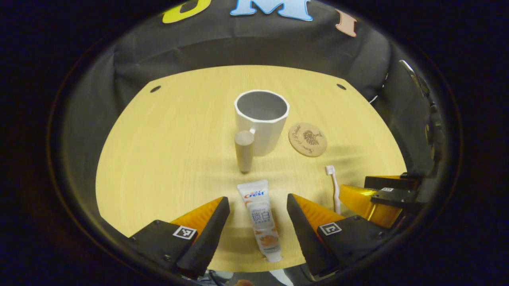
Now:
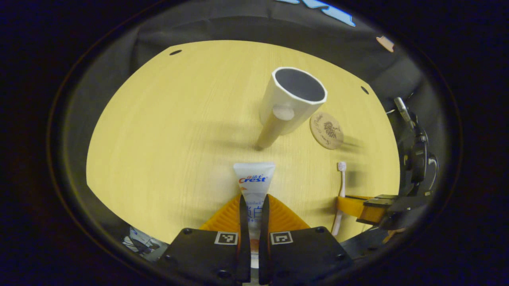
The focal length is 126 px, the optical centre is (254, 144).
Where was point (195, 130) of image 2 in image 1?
[184, 164]
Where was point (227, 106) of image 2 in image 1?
[208, 138]
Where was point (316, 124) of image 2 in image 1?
[295, 137]
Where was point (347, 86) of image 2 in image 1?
[321, 88]
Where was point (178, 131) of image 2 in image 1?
[171, 167]
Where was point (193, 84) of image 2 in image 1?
[175, 122]
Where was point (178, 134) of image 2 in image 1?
[171, 169]
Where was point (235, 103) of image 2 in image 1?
[215, 133]
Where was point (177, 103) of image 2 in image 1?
[165, 141]
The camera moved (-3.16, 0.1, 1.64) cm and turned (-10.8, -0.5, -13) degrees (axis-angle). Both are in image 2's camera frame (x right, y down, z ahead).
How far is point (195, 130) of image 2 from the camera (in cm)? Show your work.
In image 1: (184, 164)
Lens distortion: too large to triangulate
Depth ~ 20.8 cm
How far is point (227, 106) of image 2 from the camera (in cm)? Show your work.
In image 1: (208, 138)
Lens distortion: too large to triangulate
Depth ~ 23.5 cm
